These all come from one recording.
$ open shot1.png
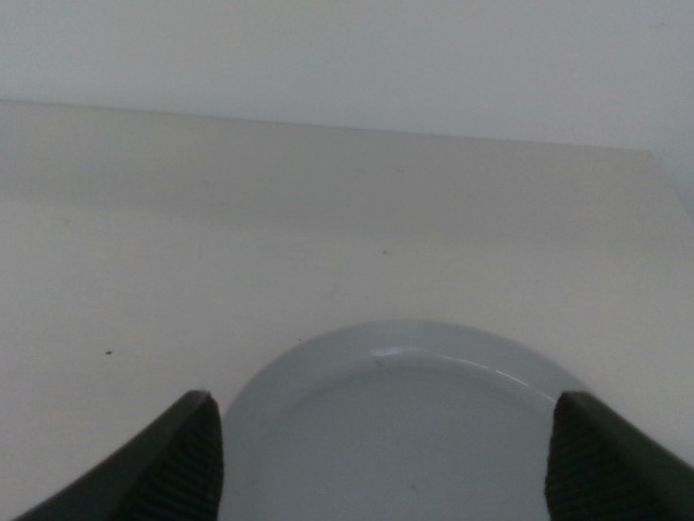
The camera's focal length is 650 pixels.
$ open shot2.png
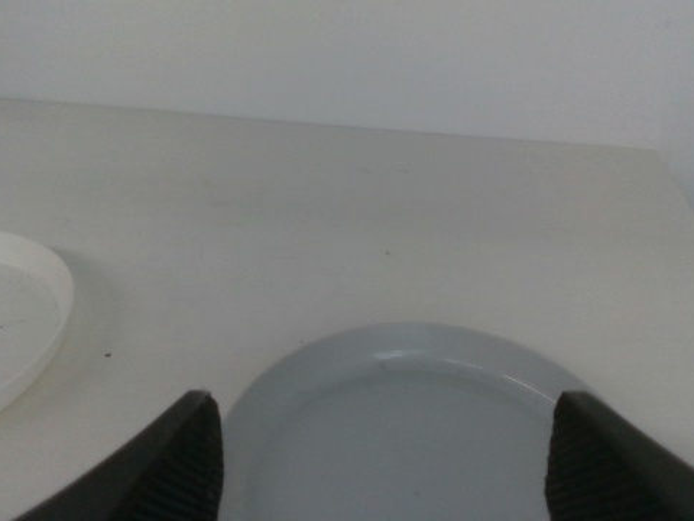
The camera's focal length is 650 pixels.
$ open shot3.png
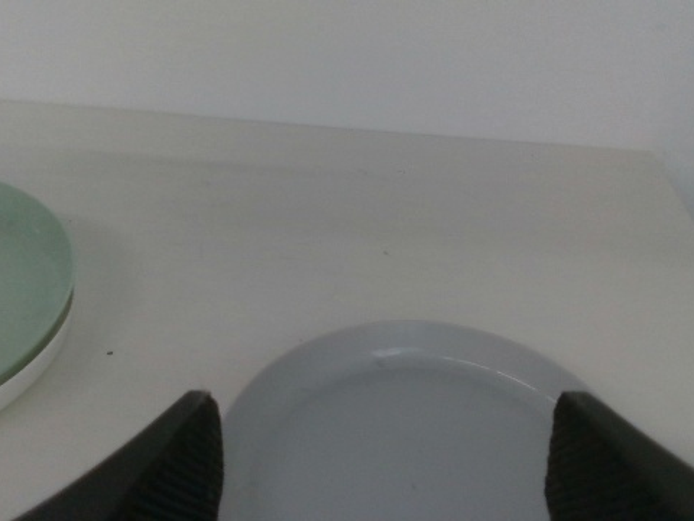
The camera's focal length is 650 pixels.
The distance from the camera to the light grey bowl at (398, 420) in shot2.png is 30.9 cm.
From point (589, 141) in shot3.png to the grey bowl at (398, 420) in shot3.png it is 41.1 cm.
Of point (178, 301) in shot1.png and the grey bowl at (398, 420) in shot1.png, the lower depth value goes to the grey bowl at (398, 420) in shot1.png.
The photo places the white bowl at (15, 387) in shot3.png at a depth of 31.4 cm.
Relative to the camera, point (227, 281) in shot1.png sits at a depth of 40.8 cm.
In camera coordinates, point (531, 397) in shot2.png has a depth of 32.3 cm.
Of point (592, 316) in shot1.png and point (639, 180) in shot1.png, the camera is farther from point (639, 180) in shot1.png.
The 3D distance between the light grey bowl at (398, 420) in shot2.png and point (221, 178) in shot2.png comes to 29.4 cm.
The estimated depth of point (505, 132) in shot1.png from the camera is 62.0 cm.
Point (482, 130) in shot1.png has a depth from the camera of 62.2 cm.
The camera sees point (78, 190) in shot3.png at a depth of 50.6 cm.
